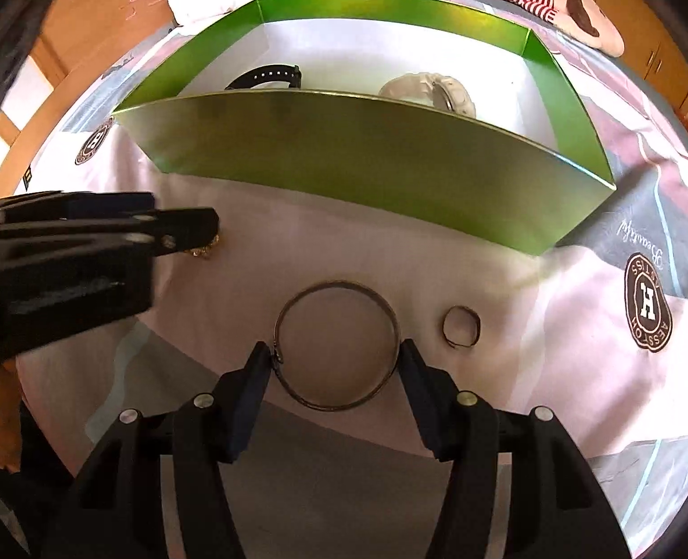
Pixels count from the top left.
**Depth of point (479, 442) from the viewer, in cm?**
5.6

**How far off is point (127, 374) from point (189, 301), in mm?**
67

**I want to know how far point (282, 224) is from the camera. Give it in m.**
0.147

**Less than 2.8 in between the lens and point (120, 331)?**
No

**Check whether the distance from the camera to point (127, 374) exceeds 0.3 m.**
No

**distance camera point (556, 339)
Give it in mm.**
116

